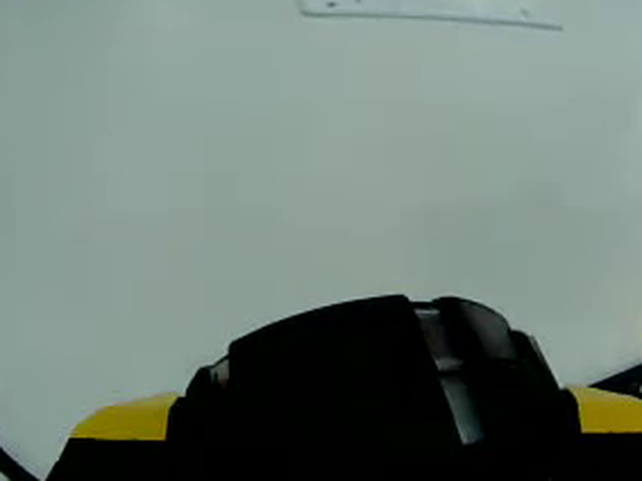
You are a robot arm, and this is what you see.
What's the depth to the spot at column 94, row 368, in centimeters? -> 16.4
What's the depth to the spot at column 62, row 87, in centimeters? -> 30.3
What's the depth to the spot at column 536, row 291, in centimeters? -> 19.9
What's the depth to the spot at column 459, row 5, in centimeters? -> 47.7
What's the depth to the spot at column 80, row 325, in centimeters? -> 17.6
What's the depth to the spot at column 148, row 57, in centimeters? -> 33.7
